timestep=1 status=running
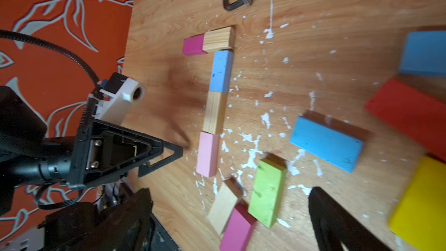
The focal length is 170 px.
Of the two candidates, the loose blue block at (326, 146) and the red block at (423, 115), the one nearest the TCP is the loose blue block.
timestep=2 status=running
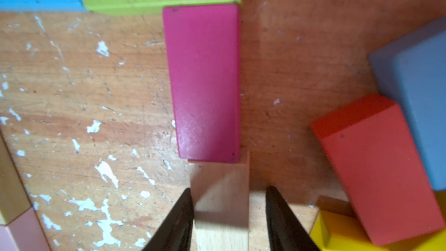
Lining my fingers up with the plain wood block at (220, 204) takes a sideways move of 6 millimeters to the left.
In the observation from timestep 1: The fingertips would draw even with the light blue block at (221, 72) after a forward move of 187 millimeters.
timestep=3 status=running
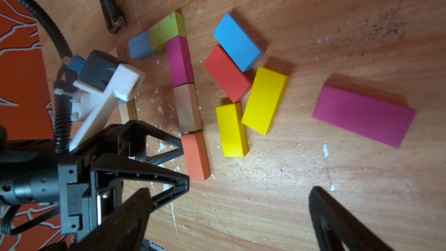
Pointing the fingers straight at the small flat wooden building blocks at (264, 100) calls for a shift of 33 millimeters to the right and 11 millimeters up.
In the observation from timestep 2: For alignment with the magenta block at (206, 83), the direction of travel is left.
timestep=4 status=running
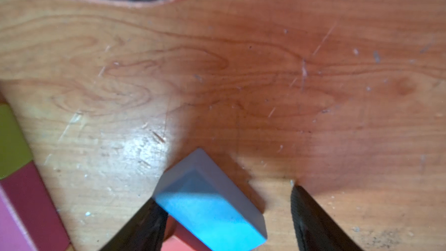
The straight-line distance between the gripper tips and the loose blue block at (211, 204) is 18 millimeters.
